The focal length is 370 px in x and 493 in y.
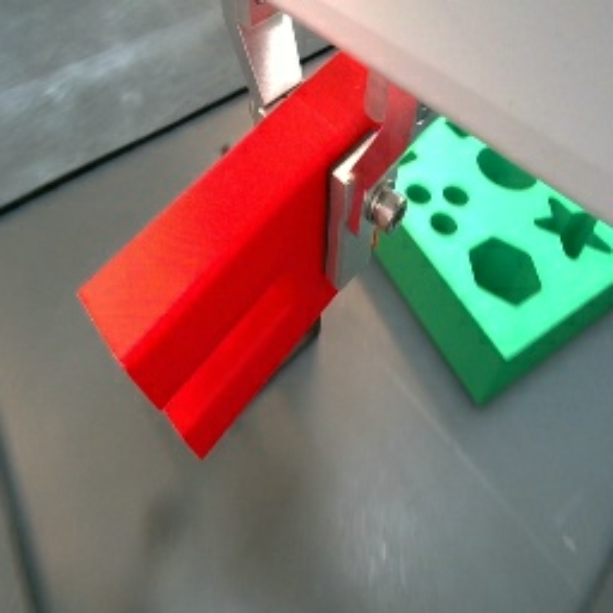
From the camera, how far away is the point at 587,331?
30.7 centimetres

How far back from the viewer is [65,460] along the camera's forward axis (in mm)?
257

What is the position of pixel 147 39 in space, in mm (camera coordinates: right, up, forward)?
(-179, 235, 434)

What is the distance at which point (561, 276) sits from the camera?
27.0 centimetres

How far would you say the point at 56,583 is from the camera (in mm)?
222

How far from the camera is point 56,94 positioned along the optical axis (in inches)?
15.52

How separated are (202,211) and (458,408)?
0.753ft

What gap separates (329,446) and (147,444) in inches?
5.06

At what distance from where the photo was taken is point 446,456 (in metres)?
0.258

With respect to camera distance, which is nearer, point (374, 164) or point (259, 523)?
point (374, 164)

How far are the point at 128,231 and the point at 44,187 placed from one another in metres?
0.110

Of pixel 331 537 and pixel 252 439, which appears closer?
pixel 331 537

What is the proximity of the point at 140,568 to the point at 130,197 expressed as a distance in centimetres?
27.6

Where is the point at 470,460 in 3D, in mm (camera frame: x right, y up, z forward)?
(118, -80, 256)

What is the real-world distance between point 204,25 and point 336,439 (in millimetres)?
417

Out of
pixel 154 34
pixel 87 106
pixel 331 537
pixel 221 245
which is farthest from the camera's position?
pixel 154 34

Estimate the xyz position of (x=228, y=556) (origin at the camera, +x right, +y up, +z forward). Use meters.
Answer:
(-0.044, -0.116, 0.229)

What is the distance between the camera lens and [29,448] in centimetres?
26.1

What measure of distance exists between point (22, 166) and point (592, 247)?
1.746 feet

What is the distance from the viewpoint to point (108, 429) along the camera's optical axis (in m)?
0.268

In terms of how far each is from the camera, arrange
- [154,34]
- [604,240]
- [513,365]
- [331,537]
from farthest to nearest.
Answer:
[154,34] > [604,240] > [513,365] > [331,537]

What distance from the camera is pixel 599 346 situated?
11.81 inches

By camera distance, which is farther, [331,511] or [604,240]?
[604,240]
